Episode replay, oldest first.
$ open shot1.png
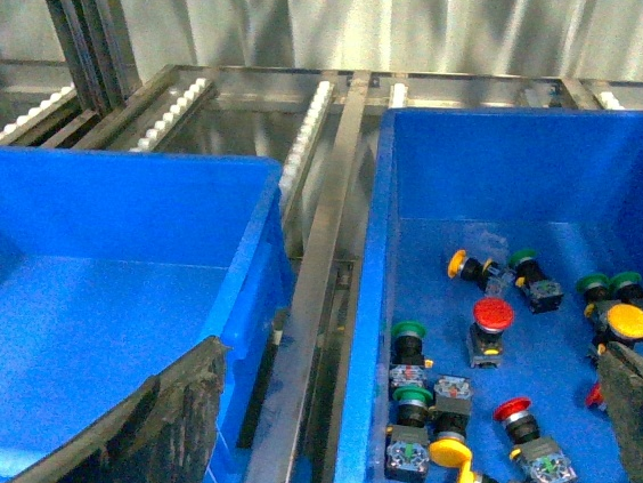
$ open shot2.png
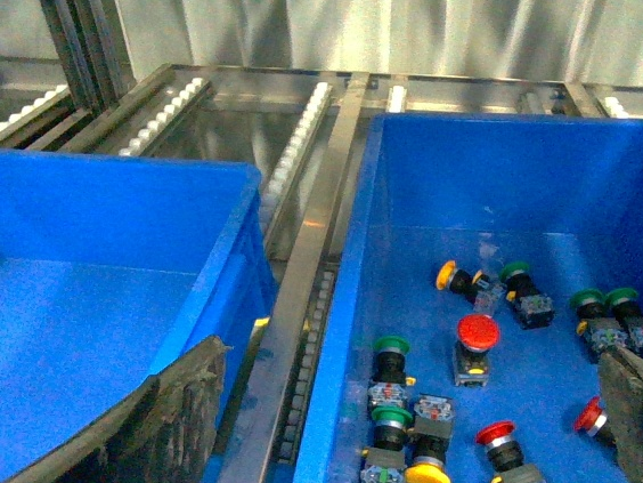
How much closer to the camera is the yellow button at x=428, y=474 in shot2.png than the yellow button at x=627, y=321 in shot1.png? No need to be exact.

103mm.

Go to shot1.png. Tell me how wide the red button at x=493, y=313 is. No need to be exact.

41mm.

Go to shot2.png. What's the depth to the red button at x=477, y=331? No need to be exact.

448mm.

